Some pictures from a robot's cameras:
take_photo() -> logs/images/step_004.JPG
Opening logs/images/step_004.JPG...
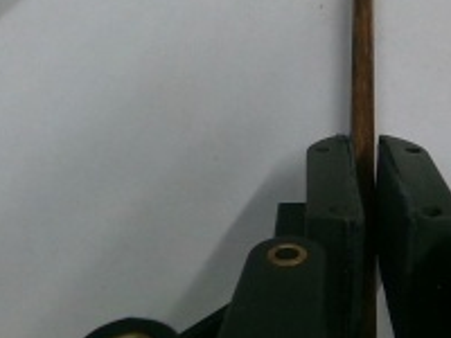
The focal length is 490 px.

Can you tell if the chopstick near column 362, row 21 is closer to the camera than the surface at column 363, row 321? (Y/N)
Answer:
N.
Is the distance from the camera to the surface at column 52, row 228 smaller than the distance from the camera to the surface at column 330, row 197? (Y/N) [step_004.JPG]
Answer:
N.
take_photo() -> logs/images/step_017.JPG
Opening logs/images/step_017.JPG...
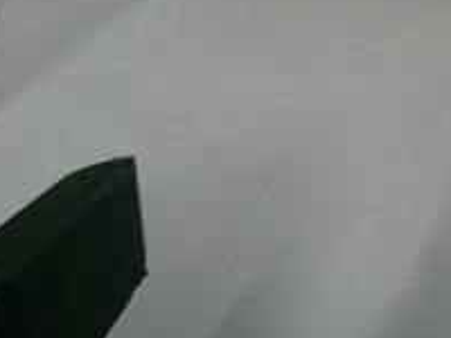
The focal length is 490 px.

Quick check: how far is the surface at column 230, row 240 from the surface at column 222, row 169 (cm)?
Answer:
Around 2.5 centimeters, point to point.
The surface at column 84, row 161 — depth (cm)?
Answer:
16.3 centimeters from the camera.
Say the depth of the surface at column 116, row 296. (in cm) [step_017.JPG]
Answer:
Roughly 8.7 centimeters from the viewpoint.
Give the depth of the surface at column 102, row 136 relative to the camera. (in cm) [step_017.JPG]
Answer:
That's 16.9 centimeters.
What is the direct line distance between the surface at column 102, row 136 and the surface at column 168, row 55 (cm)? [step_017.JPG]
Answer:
Around 4.3 centimeters.
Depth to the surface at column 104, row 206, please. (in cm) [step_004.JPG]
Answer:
About 11.9 centimeters.
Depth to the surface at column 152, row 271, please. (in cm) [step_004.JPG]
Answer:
11.2 centimeters.
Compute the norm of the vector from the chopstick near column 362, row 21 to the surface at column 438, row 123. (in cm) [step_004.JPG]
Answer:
3.5 centimeters
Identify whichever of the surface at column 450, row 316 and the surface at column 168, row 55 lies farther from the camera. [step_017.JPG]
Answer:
That's the surface at column 168, row 55.
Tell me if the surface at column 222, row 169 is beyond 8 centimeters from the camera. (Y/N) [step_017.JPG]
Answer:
Y.
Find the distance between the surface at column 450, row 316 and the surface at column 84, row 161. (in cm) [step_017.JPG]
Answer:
About 11.8 centimeters, straight-line.
